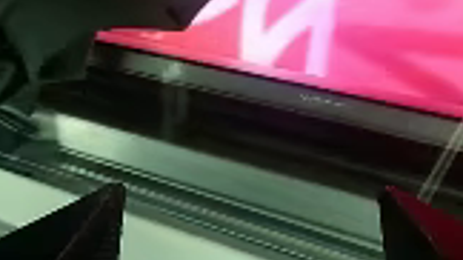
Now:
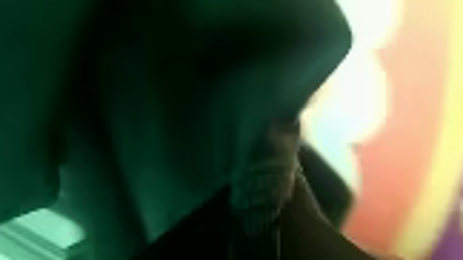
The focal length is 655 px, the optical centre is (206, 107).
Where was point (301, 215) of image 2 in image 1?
on the gripper
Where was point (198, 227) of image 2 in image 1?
on the gripper
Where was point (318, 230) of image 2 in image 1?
on the gripper
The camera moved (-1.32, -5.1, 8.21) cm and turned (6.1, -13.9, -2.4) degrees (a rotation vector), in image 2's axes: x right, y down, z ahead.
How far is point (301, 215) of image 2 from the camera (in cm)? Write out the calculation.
Match in image 1: it moves with the camera, so can't triangulate
Estimated depth: about 13.9 cm
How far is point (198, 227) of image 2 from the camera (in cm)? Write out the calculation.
Match in image 1: it moves with the camera, so can't triangulate
Estimated depth: about 13.2 cm
